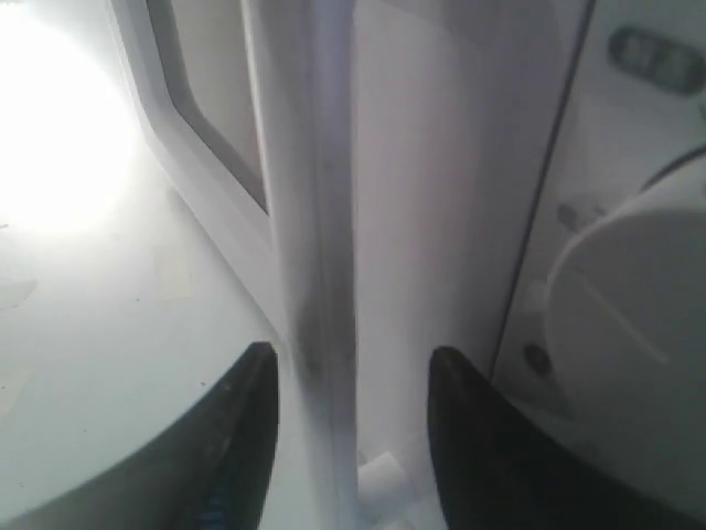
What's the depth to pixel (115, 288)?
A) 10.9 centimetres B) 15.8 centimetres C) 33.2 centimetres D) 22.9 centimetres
C) 33.2 centimetres

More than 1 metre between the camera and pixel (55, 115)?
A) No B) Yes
A) No

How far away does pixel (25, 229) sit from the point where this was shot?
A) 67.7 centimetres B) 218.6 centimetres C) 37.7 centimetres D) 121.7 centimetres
C) 37.7 centimetres

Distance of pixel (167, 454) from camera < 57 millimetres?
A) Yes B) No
B) No

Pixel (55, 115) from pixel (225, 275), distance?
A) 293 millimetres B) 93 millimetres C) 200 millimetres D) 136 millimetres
A) 293 millimetres

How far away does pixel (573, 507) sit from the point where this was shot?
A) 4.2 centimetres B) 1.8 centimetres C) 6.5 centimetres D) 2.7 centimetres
C) 6.5 centimetres

